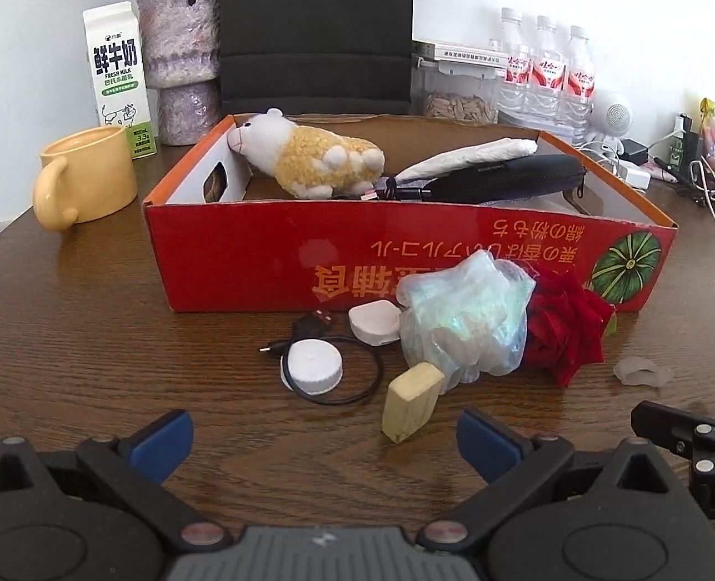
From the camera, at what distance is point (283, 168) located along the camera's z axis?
0.316m

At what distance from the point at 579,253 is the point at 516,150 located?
0.088 meters

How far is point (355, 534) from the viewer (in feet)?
0.189

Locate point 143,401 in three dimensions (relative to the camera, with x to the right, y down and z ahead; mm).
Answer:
(-103, 53, 176)

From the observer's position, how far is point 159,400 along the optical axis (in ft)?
0.582

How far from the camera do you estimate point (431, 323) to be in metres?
0.161

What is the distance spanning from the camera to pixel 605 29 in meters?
0.508

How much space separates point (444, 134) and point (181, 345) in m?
0.321

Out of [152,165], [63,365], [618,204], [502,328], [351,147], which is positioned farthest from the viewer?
[152,165]

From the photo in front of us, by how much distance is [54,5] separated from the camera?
1.505ft

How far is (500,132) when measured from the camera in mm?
394

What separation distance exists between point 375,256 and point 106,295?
0.181m

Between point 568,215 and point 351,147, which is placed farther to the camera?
point 351,147

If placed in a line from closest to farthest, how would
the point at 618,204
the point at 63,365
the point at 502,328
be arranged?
1. the point at 502,328
2. the point at 63,365
3. the point at 618,204

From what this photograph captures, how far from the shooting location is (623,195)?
0.883 feet

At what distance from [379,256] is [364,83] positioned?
1.250 feet

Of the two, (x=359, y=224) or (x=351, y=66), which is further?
(x=351, y=66)

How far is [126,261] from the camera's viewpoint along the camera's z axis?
0.917 feet

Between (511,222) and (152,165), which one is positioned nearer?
(511,222)

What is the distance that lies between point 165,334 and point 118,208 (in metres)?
0.215

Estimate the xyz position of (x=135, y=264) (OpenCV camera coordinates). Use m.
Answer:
(-0.164, -0.021, 0.276)

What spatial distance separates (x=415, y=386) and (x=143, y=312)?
173mm

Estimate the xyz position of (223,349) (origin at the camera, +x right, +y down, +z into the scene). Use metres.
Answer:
(-0.070, 0.031, 0.209)
